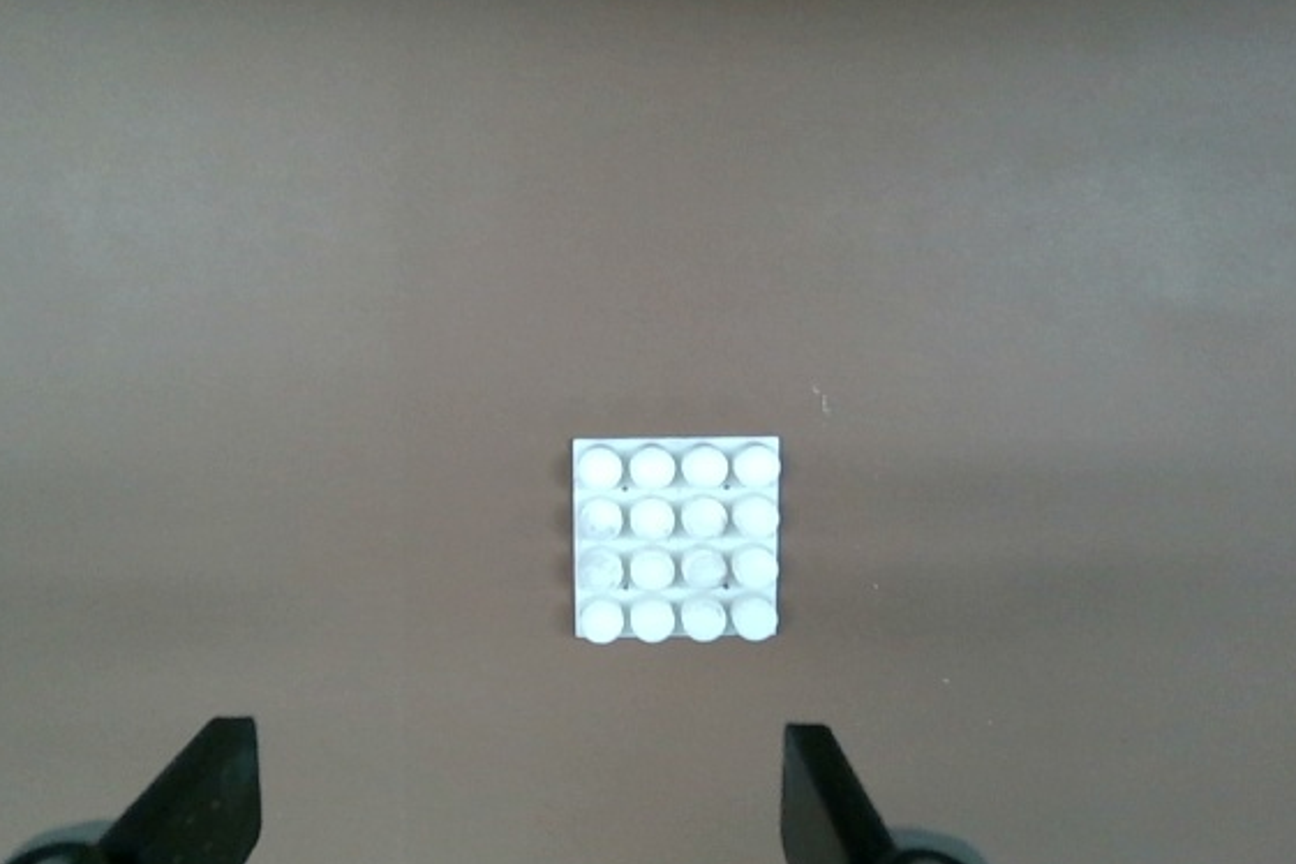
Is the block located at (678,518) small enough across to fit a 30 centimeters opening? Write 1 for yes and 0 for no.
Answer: 1
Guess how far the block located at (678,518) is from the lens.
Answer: 55.6 centimeters
